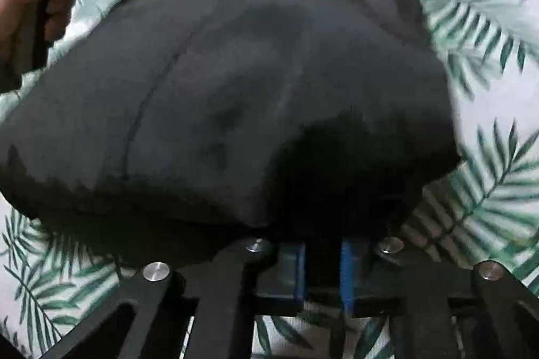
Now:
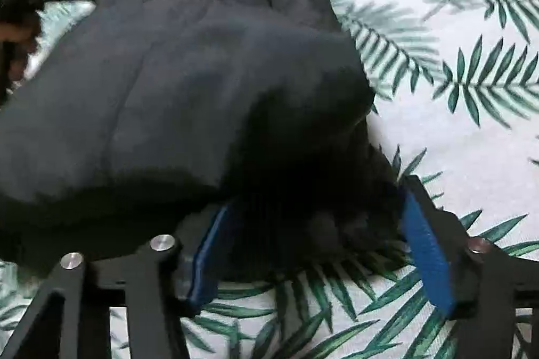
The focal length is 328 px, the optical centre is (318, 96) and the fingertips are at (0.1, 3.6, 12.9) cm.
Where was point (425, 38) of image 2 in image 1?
[526, 18]
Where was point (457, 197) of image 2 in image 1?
out of view
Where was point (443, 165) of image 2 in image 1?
out of view
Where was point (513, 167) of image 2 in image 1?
out of view
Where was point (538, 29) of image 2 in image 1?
out of view
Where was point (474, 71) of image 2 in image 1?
out of view
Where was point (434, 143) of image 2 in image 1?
out of view
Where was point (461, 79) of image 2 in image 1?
out of view
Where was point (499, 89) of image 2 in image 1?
out of view
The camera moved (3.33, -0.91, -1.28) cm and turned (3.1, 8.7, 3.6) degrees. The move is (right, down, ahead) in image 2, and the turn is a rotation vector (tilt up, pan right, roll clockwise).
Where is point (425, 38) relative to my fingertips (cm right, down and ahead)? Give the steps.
Match in image 1: (526, 18)
Lens distortion: too large to triangulate
Estimated depth ≈ 22.3 cm
Right of the camera ≈ 7.6 cm
Down from the camera ≈ -4.1 cm
Offset = (right, down, depth) - fingertips = (7.6, -4.1, 22.3) - (0.1, 3.6, 12.9) = (7.5, -7.7, 9.4) cm
If I closed now, would that point be between the fingertips? no
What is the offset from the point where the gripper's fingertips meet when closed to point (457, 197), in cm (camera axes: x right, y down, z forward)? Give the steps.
Match in image 1: out of view, so can't triangulate
Estimated depth ≈ 13.6 cm
Right of the camera ≈ 6.4 cm
Down from the camera ≈ 4.7 cm
Offset = (right, down, depth) - fingertips = (6.4, 4.7, 13.6) - (0.1, 3.6, 12.9) = (6.3, 1.1, 0.7) cm
If I closed now, would that point be between the fingertips? no
